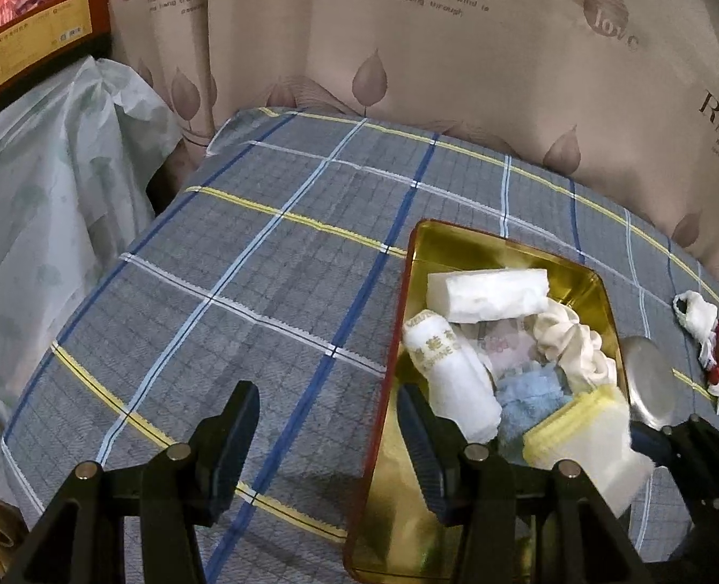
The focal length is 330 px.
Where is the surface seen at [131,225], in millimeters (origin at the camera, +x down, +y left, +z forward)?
(-154, 506, 597)

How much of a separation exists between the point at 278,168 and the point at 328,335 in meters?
0.22

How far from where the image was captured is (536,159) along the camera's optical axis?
38.4 cm

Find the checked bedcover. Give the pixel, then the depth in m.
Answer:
(247, 305), 0.234 m

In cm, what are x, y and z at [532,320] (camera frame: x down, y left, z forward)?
(2.1, -13.3, 22.7)

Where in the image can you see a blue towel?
(528, 402)

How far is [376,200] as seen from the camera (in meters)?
0.32

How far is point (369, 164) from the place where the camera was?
0.36 m

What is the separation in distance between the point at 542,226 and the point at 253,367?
32.8 cm

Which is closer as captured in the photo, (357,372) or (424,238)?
(357,372)

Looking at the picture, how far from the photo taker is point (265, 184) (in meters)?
0.32

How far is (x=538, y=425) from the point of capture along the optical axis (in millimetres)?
144

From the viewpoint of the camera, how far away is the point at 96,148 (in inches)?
17.34

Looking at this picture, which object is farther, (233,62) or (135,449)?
(233,62)

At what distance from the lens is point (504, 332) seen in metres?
0.23

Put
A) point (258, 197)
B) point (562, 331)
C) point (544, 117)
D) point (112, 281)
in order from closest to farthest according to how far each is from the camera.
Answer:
point (562, 331), point (112, 281), point (258, 197), point (544, 117)

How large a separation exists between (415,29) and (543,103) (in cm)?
18.4

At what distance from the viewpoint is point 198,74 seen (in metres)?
0.35

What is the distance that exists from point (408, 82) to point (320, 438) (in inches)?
16.94
